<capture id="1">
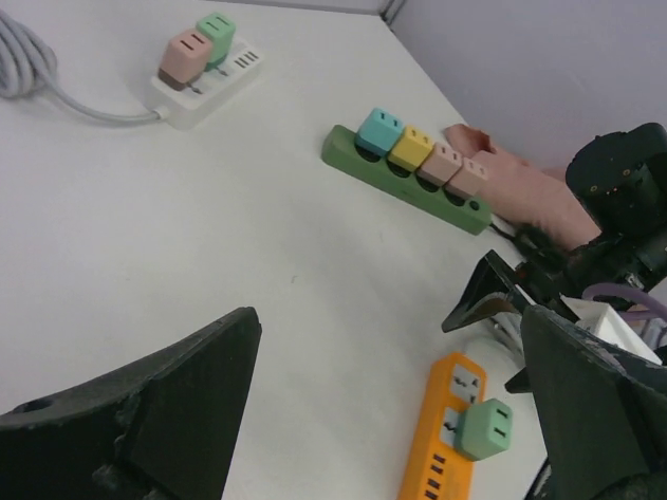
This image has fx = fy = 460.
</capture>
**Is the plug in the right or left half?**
left

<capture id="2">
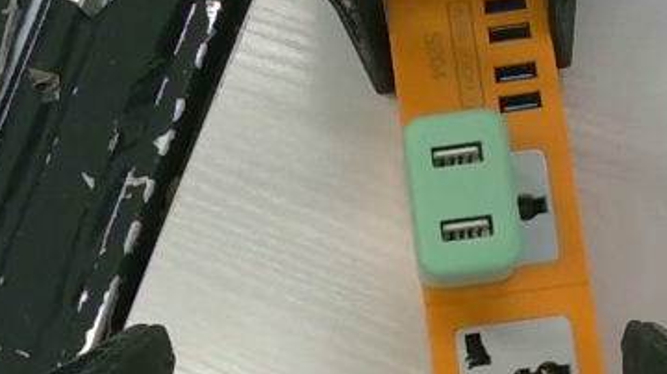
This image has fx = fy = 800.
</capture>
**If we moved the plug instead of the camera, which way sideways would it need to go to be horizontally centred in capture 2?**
left

